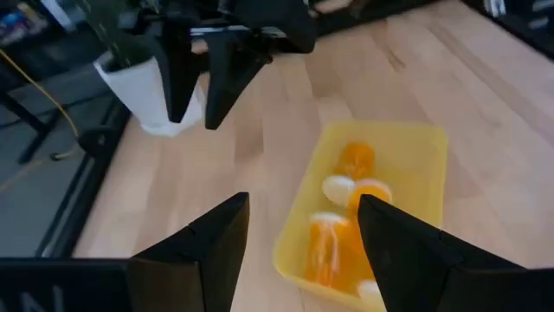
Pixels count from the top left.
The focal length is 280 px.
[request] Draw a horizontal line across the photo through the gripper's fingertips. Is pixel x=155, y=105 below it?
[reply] no
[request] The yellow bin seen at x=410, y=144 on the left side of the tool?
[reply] no
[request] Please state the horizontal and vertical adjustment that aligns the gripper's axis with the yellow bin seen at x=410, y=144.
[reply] right by 136 mm, then down by 35 mm
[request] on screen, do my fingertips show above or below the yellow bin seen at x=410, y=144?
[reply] below
